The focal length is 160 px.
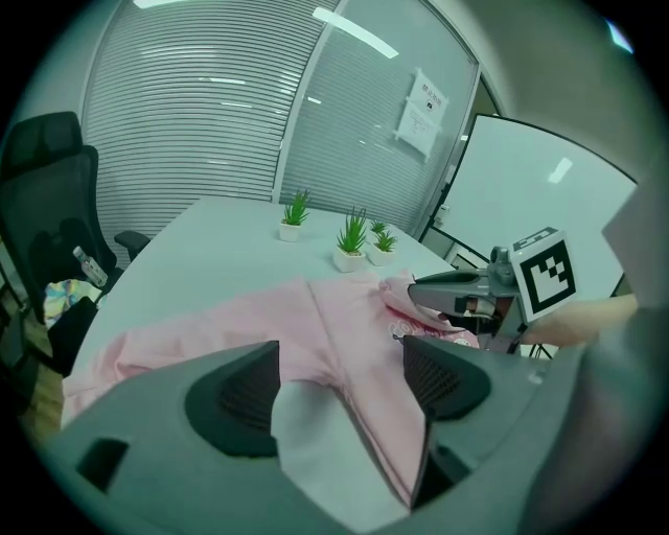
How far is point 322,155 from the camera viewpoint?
65.6cm

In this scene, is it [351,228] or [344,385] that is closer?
[344,385]

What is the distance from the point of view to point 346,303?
253 millimetres

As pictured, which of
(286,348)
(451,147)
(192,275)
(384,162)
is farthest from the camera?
(451,147)

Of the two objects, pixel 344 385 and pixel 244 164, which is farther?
pixel 244 164

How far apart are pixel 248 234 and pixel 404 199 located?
1010 mm

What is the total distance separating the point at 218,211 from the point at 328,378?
1.795ft

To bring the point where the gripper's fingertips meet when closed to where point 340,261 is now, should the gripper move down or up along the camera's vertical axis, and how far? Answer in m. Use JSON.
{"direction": "up", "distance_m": 0.060}

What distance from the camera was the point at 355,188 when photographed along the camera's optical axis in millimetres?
827

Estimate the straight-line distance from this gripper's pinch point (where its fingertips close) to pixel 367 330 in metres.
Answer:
0.119

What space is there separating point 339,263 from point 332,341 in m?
0.172

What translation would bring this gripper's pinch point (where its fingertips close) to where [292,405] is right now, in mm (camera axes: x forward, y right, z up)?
(7, -53, -81)

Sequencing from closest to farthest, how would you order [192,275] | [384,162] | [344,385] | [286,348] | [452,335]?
[344,385], [286,348], [192,275], [452,335], [384,162]

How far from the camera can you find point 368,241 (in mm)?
524

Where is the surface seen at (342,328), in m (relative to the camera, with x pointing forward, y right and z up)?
(0.208, 0.004, -0.088)

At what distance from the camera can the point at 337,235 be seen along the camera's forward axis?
51.0cm

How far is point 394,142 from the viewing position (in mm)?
735

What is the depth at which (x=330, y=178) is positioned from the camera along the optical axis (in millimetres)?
739

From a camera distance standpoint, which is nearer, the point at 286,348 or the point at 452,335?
the point at 286,348

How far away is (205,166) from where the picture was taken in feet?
1.549

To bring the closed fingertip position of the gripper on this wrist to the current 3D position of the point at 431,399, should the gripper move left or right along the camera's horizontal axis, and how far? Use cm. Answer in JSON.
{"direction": "right", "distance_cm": 3.5}

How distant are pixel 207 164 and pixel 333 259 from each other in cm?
67.8

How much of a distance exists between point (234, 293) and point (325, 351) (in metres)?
0.154

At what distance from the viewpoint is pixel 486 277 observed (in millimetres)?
144

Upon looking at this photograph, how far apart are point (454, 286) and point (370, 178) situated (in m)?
0.845

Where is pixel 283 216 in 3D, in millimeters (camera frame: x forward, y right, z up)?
(522, -194, 168)

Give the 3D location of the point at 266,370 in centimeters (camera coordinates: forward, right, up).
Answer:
(6.4, -3.6, -5.2)
